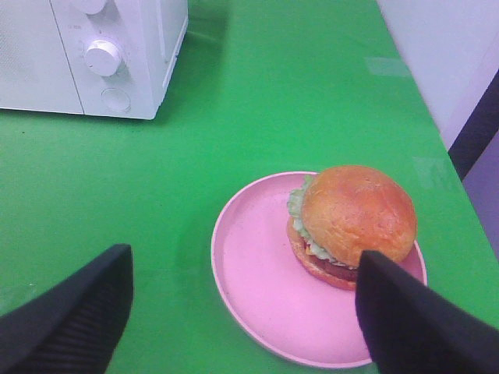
<question>Is the pink plate @ (257,265) less than 6in away from the gripper tips or not?</question>
<answer>no</answer>
<question>Looking down the gripper's axis, how far ahead of the tips is the burger @ (354,215), in inches?</question>
<answer>7.4in</answer>
<question>Gripper aimed at the burger @ (354,215), within 2in?</question>
<answer>no</answer>
